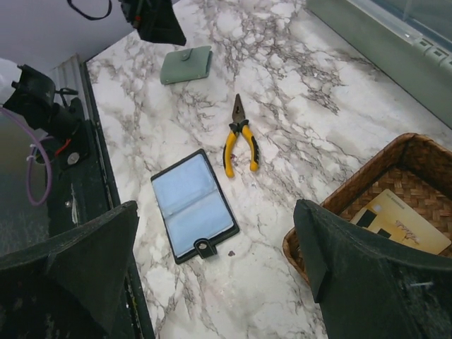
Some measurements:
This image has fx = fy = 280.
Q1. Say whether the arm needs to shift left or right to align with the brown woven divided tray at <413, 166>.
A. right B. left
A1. A.

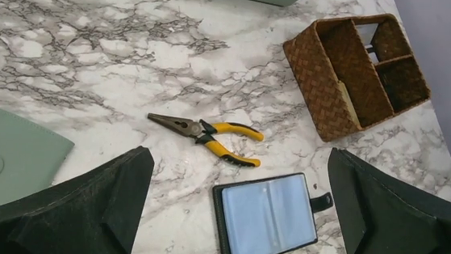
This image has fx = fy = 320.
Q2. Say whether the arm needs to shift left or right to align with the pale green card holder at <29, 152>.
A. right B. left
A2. B.

